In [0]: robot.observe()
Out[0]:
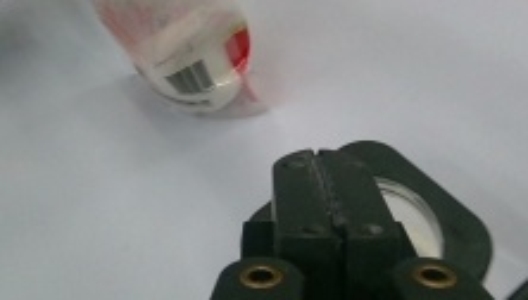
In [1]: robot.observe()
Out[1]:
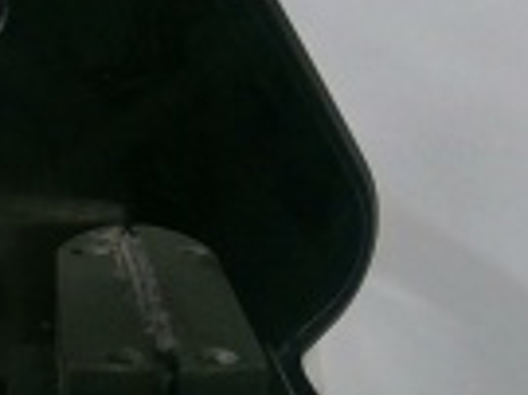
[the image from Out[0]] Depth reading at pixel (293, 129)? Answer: 32.2 cm.
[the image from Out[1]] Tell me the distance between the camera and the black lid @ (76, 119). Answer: 11.6 cm.
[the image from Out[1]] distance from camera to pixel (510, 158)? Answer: 24.4 cm.
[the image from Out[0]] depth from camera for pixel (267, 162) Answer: 31.2 cm.
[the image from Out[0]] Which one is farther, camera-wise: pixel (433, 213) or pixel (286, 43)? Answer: Pixel (286, 43).
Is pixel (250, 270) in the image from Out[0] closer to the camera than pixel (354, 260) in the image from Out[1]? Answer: Yes.
